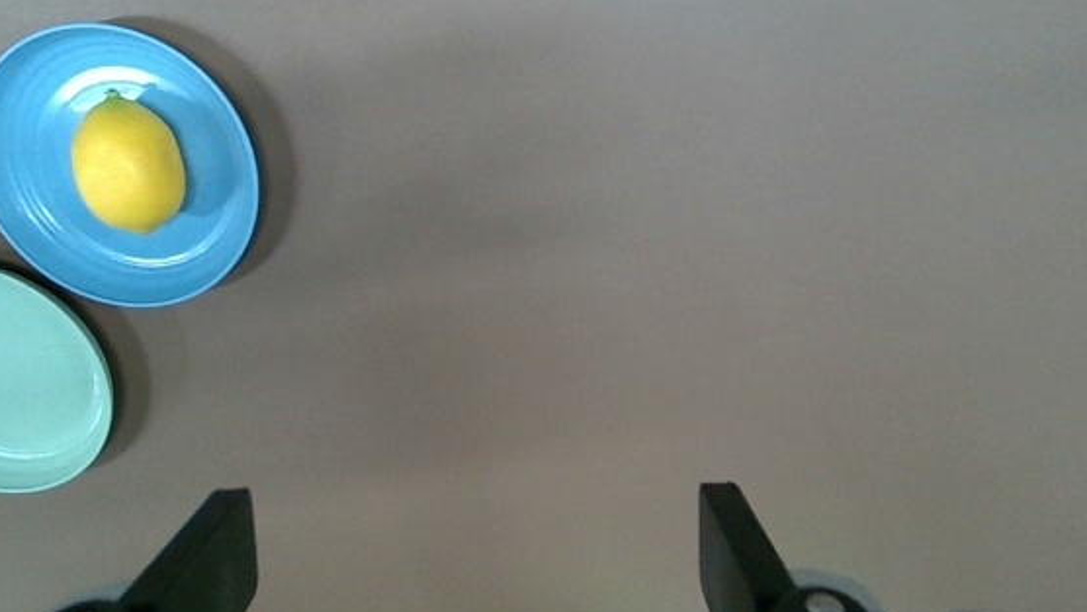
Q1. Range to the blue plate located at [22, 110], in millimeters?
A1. It's roughly 506 mm from the lens.

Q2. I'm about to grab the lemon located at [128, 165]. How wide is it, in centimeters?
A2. Looks like 7.8 cm.

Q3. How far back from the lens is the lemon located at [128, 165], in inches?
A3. 18.3 in.

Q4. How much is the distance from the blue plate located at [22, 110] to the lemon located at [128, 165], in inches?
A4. 4.4 in or so.

